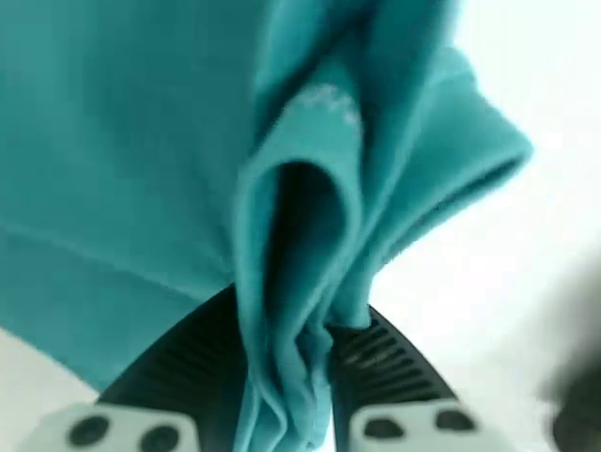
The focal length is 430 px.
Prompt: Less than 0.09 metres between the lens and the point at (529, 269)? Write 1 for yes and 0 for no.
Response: 0

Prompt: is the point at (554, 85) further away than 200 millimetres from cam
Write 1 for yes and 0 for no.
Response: 0

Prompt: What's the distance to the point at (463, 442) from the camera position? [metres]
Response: Depth: 0.070 metres.

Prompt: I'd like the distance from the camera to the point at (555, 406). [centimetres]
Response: Maybe 19.1 centimetres.

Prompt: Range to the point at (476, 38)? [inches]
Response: About 4.9 inches from the camera.

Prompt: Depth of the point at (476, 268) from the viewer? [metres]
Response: Around 0.162 metres.

